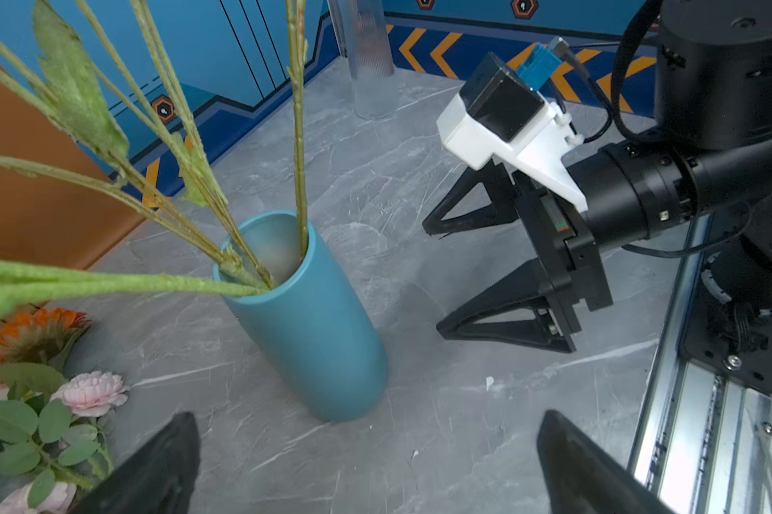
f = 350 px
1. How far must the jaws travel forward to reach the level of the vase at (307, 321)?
About 0.119 metres, forward only.
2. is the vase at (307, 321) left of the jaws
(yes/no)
yes
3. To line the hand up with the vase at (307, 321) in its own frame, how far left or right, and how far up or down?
Shift 0.038 metres to the left and 0.064 metres down.
